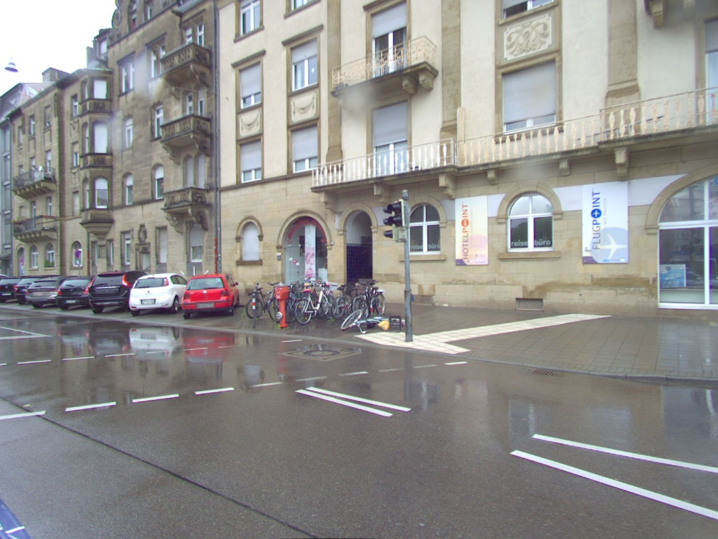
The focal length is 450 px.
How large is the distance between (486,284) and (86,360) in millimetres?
29524

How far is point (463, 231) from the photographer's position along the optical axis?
15.3m

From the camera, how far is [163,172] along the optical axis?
84.9ft

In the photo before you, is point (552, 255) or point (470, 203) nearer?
point (552, 255)

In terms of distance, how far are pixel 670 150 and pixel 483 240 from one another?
17.5 ft

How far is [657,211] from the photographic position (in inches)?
483

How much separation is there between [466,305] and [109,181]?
2548 centimetres

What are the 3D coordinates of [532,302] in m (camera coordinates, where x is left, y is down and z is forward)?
(-5.35, 1.00, 14.16)

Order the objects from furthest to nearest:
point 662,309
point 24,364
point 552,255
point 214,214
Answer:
1. point 214,214
2. point 552,255
3. point 662,309
4. point 24,364

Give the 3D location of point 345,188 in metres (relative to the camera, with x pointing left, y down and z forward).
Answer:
(0.52, -2.99, 17.10)

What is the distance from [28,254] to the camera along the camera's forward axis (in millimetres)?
36746

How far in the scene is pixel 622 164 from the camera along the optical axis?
12.3 m

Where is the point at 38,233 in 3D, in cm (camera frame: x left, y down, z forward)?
(2453, -268, 3293)

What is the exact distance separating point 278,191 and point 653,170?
550 inches

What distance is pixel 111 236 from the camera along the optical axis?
29208mm

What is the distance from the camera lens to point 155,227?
26186mm

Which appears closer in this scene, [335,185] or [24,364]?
[24,364]

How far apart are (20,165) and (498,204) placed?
43158mm

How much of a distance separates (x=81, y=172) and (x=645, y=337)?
32653 mm

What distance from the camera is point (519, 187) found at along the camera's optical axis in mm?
14249

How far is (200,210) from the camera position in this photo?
74.8 feet

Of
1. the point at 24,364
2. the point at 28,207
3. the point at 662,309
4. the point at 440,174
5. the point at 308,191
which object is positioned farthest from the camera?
the point at 28,207
